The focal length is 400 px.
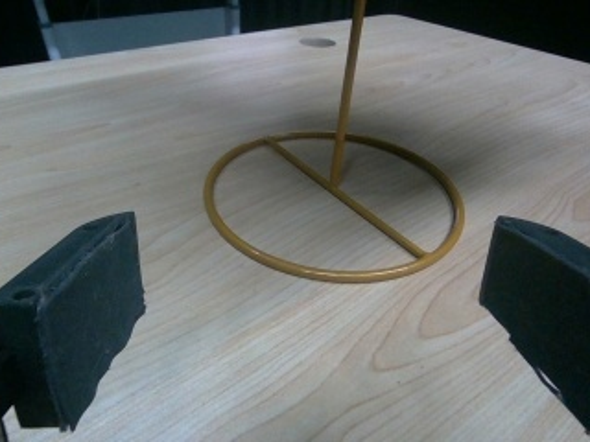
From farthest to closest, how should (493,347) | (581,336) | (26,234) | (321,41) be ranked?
(321,41), (26,234), (493,347), (581,336)

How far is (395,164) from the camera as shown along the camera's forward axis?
295mm

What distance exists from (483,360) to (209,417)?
112 millimetres

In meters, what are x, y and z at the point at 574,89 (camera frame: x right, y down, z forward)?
(0.305, -0.145, 0.452)

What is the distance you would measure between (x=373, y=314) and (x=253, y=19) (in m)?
2.293

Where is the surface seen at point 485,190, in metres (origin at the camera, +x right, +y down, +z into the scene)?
(0.128, -0.020, 0.275)

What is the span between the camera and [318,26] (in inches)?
24.66

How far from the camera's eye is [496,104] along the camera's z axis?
1.323 feet

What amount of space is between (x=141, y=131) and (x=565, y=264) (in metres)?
0.309

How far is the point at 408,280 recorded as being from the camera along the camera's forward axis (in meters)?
0.202

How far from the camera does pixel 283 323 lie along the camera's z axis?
0.578ft

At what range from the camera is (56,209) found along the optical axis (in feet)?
0.752

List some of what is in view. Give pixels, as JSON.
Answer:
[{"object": "gold wire hat stand", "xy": [336, 201]}]

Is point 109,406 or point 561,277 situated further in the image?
point 109,406

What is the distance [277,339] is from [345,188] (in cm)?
12.7

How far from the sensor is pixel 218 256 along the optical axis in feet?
0.677

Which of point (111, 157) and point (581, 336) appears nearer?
point (581, 336)

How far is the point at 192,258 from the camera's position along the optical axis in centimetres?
20.4
